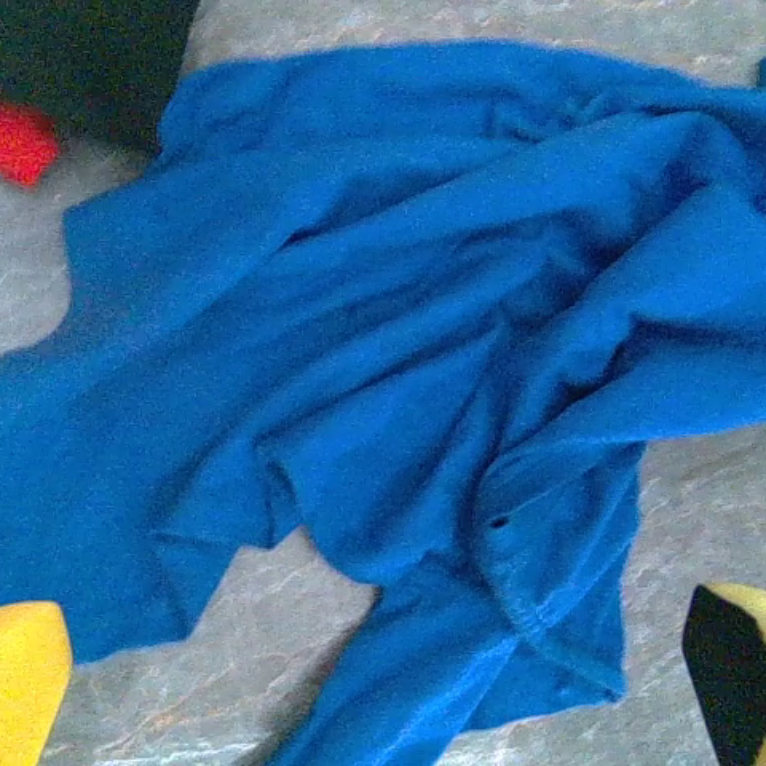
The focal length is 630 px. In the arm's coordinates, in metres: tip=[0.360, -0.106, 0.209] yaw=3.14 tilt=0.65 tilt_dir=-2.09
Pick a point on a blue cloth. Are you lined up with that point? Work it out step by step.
Blue cloth: pixel (406, 351)
Where the gripper would land if it went straight down: (228, 509)
Error right in the picture ≈ 0.085 m
Error up in the picture ≈ 0.071 m
Picture right, in the arm's axes = (cos(yaw), sin(yaw)) = (cos(3.14), sin(3.14)) = (-1.000, 0.002)
Picture up, in the arm's axes = (-sin(yaw), cos(yaw)) = (-0.002, -1.000)
Move = error right × picture right + error up × picture up = 0.085 × (-1.000, 0.002) + 0.071 × (-0.002, -1.000) = (-0.085, -0.071) m
Goal = tip + move = (0.360, -0.106) + (-0.085, -0.071) = (0.275, -0.177) m
Length of the move = √((-0.085)² + (-0.071)²) = 0.111 m
Lined up (within 0.02 m)? 0.111 ≥ 0.02, so no
